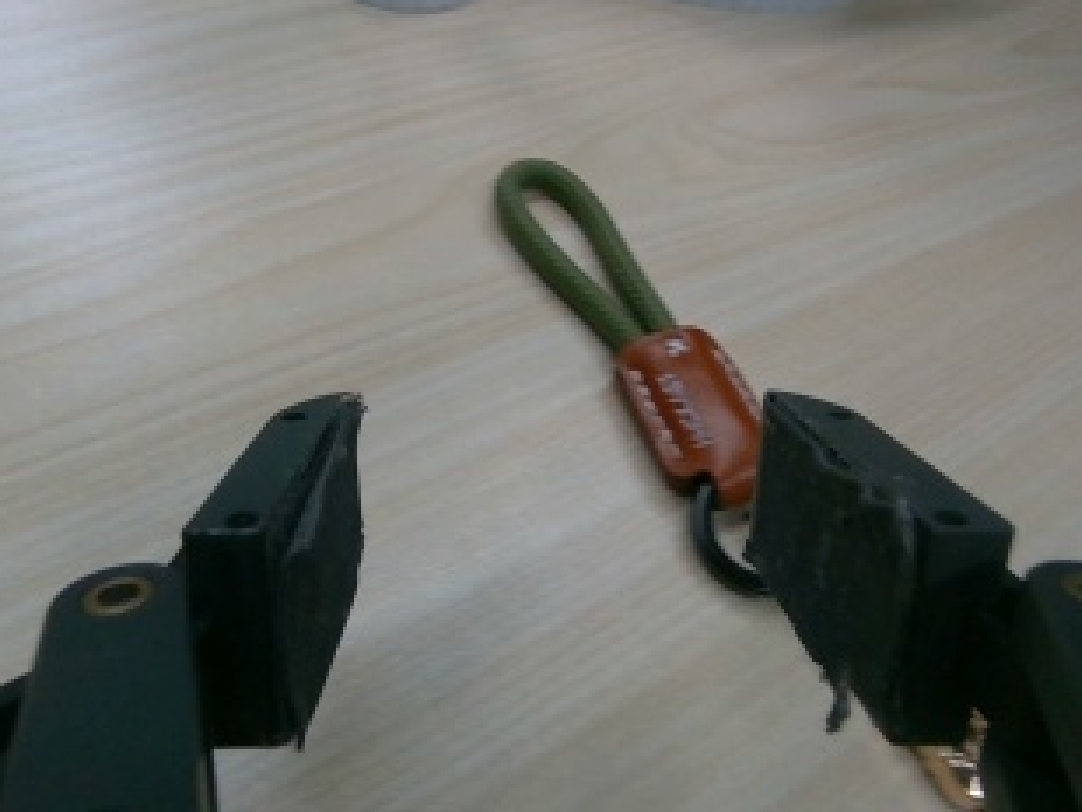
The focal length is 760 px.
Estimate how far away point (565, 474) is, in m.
0.155
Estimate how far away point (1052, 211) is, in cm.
23.8
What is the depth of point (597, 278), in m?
0.189
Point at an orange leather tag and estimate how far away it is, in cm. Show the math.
Location: (695, 404)
Opposite edges: (658, 333), (743, 502)
Size in pixels = √((743 - 658)² + (502 - 333)²) = 189 px
Actual size ≈ 4.0 cm
Distance = focal length × actual size / size in pixels = 760 × 4.0 / 189 = 16.1 cm
